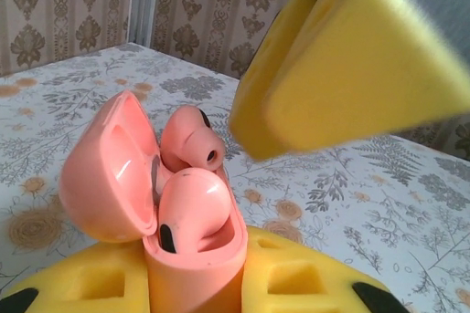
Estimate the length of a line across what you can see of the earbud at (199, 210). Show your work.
True size ≈ 1.5 cm
Opposite edges: (158, 210), (229, 210)
Apparent size = 229 - 158 = 71 px
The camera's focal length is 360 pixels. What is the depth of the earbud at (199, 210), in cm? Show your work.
Depth = focal length × true size / apparent size = 360 × 1.5 / 71 = 7.6 cm
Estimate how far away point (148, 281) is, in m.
0.069
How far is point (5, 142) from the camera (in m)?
0.390
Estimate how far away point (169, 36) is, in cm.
81.1
